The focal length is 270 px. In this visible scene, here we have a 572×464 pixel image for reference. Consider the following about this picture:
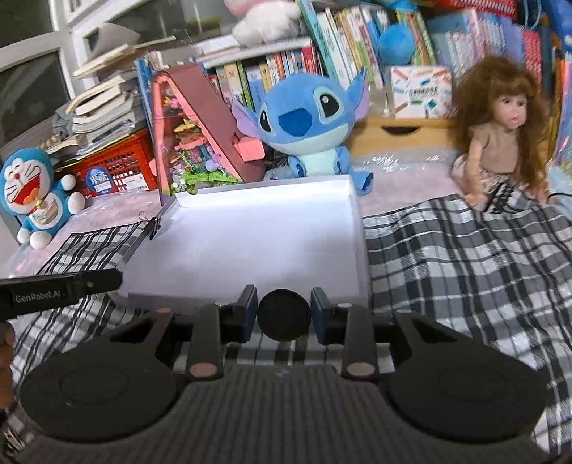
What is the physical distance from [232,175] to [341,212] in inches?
7.37

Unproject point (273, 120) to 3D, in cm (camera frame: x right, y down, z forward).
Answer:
(-1.7, -15.6, 35.4)

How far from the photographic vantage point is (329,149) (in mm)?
381

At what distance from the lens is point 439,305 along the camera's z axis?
0.222 meters

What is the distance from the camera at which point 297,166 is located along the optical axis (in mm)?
401

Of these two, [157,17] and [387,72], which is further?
[157,17]

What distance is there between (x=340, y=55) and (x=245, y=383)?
1.760 feet

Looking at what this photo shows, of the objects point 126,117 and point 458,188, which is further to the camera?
point 126,117

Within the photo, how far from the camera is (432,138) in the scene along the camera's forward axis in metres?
0.422

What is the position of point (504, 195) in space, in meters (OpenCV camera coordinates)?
(0.338, -0.055, 0.312)

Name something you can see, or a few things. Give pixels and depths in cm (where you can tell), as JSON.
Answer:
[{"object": "Doraemon plush", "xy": [31, 193]}, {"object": "black round disc", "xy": [284, 314], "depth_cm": 14.3}]

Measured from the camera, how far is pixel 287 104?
0.335 metres

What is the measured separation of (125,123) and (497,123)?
0.670 meters

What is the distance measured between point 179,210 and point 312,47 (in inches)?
14.19

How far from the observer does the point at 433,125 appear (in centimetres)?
41.1

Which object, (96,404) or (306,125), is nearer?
(96,404)

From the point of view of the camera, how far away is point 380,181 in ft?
1.376

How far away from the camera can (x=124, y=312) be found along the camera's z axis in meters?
0.280
